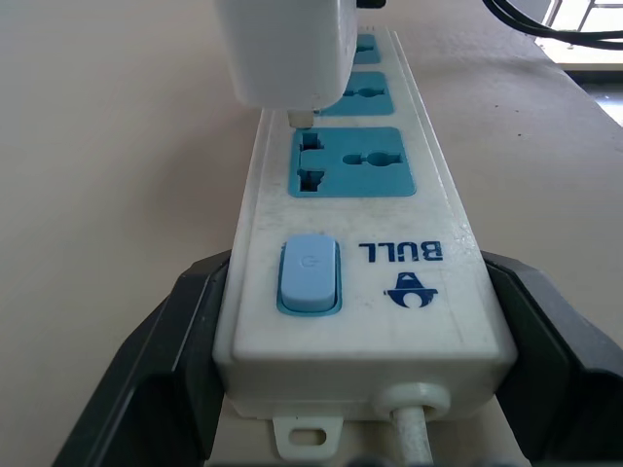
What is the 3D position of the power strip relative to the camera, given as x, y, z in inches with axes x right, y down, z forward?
(0.8, 0.7, 2.9)

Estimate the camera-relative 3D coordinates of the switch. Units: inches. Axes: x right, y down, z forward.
(0.0, 0.4, 3.0)

